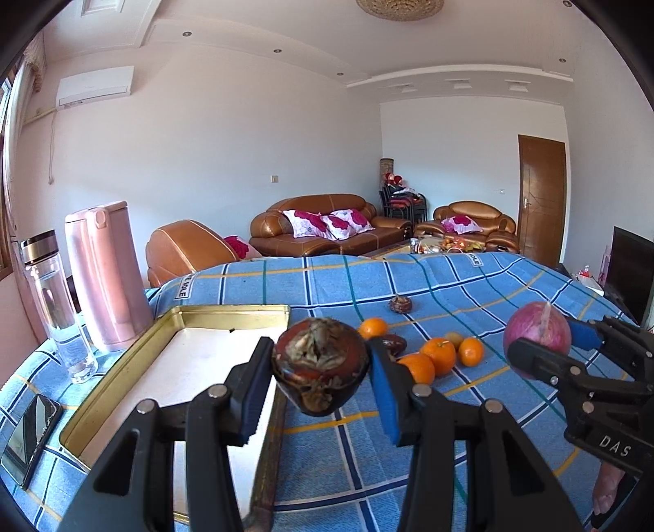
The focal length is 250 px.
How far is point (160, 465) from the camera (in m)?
0.046
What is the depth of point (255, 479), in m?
0.113
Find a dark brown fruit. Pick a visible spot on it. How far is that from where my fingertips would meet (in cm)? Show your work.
Where the fingertips would meet: at (319, 345), depth ≈ 13.1 cm
Dark brown fruit: at (321, 359), depth ≈ 9.7 cm
Ahead = object depth − fingertip depth = 9.7 − 13.1 = -3.4 cm
Right of the fingertips ≈ 0.1 cm
Down from the fingertips ≈ -0.3 cm
Distance = √(ahead² + right² + down²) = √((-3.4)² + 0.1² + (-0.3)²) = 3.4 cm
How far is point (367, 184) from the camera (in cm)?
412.9
